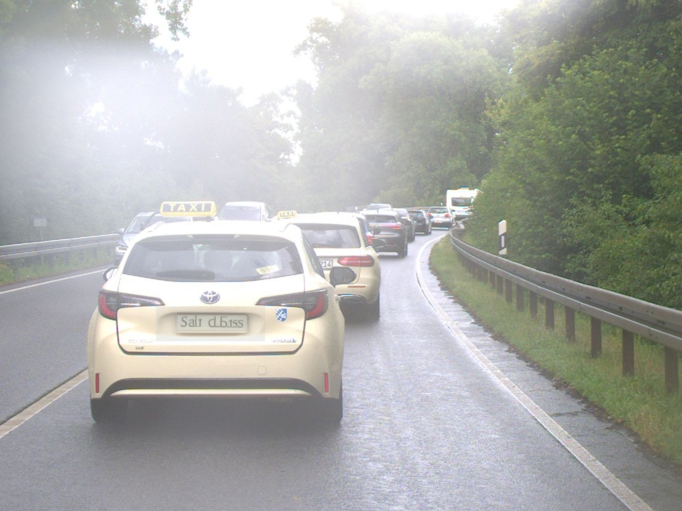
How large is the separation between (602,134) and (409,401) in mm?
17314

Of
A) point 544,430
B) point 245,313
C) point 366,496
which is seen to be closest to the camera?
point 366,496

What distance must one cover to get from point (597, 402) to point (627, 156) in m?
14.7

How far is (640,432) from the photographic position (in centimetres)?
1196

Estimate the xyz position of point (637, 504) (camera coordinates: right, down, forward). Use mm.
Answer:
(1531, 1281, 9000)

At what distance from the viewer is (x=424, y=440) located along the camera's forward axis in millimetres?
11316

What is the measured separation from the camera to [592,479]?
32.4ft

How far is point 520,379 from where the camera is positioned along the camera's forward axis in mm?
15750

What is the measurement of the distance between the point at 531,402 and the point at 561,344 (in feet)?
13.6

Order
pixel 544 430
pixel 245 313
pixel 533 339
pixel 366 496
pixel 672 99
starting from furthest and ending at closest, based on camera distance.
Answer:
pixel 672 99 > pixel 533 339 > pixel 544 430 > pixel 245 313 > pixel 366 496

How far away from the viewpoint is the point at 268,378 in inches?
435

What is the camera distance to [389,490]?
9382mm

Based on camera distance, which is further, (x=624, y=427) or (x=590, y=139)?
(x=590, y=139)

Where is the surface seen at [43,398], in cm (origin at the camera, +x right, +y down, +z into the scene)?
(-237, 113, 1380)

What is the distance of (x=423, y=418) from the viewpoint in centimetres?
1269

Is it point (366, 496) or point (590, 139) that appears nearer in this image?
point (366, 496)

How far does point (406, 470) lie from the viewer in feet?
33.9

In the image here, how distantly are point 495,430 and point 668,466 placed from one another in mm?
1891

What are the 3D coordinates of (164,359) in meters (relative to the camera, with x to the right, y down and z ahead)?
(-1.13, 0.66, 11.09)

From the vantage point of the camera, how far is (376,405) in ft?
44.1

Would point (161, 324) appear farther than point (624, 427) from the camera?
No

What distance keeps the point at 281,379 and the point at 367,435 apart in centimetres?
90

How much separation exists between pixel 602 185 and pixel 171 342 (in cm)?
1862
